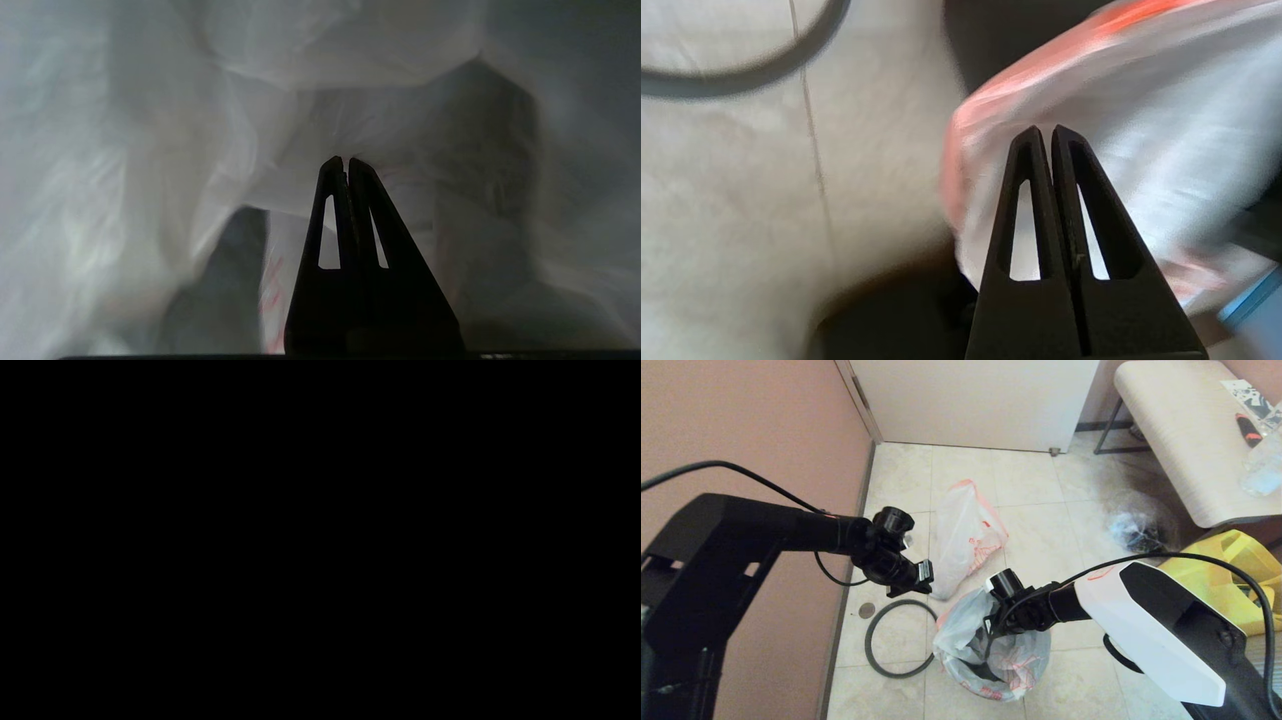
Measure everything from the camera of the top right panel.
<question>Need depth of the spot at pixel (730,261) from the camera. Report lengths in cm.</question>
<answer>roughly 59.3cm</answer>
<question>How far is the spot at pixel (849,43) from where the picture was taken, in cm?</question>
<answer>roughly 42.7cm</answer>
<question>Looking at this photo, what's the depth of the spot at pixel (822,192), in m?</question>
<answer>roughly 0.552m</answer>
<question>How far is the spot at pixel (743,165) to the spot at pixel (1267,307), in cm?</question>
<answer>roughly 143.0cm</answer>
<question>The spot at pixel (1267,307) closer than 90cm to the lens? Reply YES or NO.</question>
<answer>NO</answer>
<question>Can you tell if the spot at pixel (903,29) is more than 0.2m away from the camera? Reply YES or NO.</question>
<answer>YES</answer>
